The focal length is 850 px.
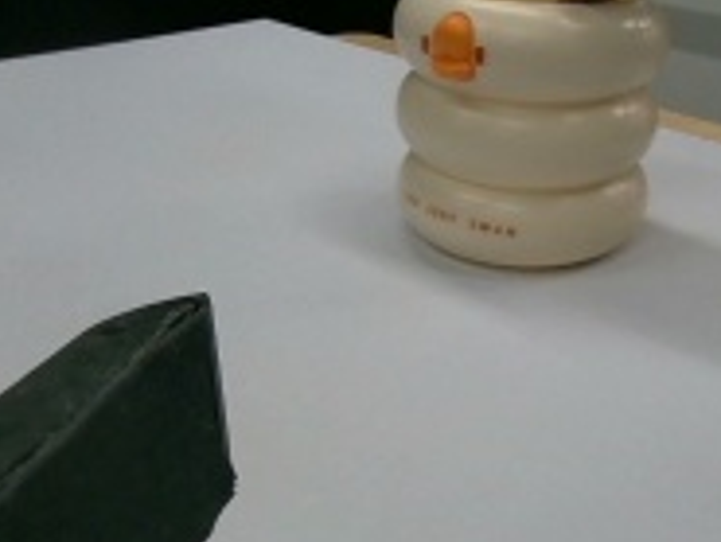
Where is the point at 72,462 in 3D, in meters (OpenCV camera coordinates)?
(-0.022, 0.015, 0.074)

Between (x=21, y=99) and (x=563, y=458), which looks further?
(x=21, y=99)

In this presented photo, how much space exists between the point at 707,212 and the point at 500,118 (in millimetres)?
131

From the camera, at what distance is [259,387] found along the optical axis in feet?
0.882

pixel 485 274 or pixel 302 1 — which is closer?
pixel 485 274

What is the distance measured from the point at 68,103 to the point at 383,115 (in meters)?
0.181

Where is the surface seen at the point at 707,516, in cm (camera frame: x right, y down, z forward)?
(8.9, 6.4, 20.5)

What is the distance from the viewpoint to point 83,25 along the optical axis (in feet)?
4.809

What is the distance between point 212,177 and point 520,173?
0.569 feet

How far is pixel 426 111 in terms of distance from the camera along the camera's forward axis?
0.318 metres

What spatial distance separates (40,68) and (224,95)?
0.132 meters

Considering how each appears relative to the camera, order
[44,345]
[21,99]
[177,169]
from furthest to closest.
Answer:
1. [21,99]
2. [177,169]
3. [44,345]

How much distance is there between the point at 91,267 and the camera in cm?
34.6

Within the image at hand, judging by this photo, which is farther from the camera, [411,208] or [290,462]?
[411,208]

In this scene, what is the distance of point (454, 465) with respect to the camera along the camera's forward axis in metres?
0.231

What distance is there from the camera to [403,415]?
252 millimetres

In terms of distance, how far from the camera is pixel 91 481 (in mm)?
76

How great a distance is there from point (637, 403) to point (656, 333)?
0.143 feet

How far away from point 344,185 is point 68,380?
1.104 ft

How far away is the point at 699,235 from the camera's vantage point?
1.144 feet

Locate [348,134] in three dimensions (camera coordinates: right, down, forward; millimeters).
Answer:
(-4, -75, 478)

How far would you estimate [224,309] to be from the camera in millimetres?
314

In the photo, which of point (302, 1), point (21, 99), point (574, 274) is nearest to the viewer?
point (574, 274)
